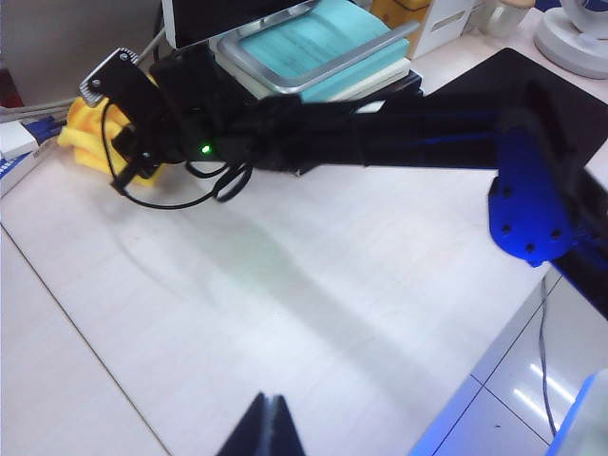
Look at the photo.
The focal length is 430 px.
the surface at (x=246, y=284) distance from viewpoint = 49cm
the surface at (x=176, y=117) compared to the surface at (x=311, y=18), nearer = the surface at (x=176, y=117)
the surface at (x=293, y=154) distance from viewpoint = 39cm
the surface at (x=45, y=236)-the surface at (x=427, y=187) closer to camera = the surface at (x=45, y=236)
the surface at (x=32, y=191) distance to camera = 52cm
